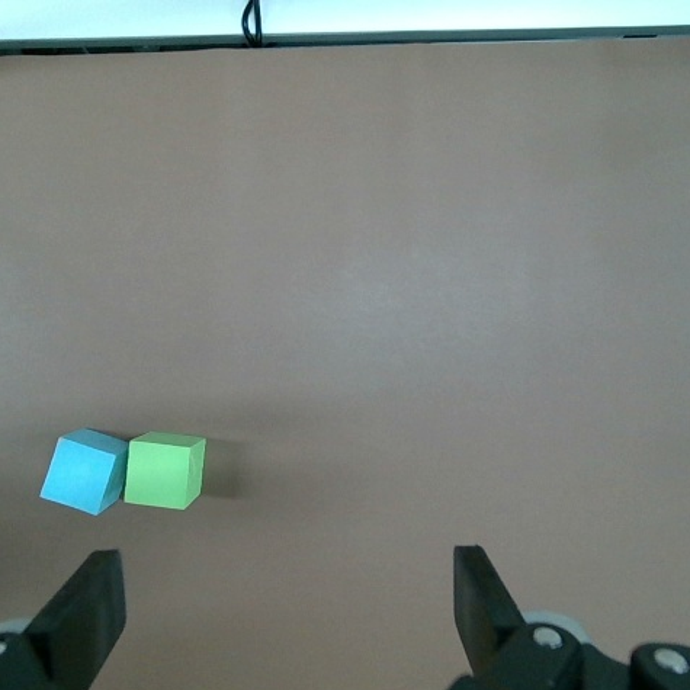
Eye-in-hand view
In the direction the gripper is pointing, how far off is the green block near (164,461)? 36.3 cm
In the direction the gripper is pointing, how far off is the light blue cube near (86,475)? 36.4 cm
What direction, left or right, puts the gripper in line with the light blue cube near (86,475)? left
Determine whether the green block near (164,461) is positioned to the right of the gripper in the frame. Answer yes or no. no
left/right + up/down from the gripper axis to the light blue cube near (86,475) left: 21.6 cm / down: 10.2 cm
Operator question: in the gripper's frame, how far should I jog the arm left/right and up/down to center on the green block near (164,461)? left: 14.0 cm / down: 8.7 cm
